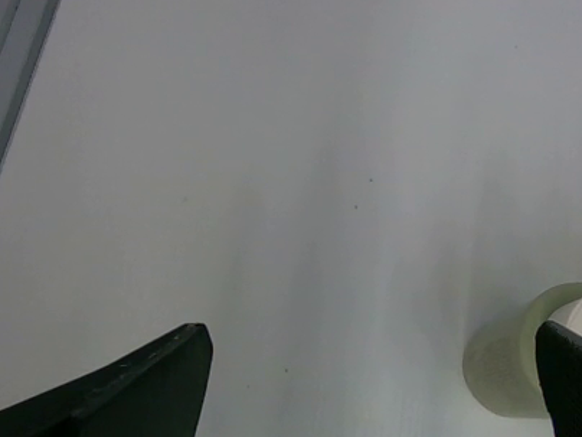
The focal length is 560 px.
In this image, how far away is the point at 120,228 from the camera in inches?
16.71

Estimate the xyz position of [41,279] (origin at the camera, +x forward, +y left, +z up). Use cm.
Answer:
(41.5, 17.3, -4.3)

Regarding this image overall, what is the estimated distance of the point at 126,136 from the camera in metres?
0.449

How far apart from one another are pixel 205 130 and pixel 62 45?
0.448 feet

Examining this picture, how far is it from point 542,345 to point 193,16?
0.423 meters

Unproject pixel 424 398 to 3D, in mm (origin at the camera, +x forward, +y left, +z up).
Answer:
(371, -91, -124)

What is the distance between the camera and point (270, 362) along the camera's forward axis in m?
0.386

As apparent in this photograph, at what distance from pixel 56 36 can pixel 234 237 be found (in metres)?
0.221

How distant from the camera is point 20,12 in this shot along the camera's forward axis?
49.8cm

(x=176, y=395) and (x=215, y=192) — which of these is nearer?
(x=176, y=395)

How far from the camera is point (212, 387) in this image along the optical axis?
0.383m

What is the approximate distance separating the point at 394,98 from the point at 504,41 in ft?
0.364

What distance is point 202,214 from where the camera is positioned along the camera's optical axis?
0.425 metres

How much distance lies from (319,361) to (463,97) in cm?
23.8

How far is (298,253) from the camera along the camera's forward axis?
411 mm

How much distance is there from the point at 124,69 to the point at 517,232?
330mm

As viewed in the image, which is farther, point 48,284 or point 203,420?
point 48,284

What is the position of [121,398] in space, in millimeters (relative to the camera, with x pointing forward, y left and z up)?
(102, 30, -32)

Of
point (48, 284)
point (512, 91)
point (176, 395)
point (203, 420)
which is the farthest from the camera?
point (512, 91)

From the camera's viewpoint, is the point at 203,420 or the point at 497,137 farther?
the point at 497,137

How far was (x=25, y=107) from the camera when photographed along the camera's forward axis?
46.2 cm

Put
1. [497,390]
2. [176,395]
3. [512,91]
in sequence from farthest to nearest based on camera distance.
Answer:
[512,91] → [497,390] → [176,395]

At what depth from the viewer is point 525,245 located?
403 millimetres
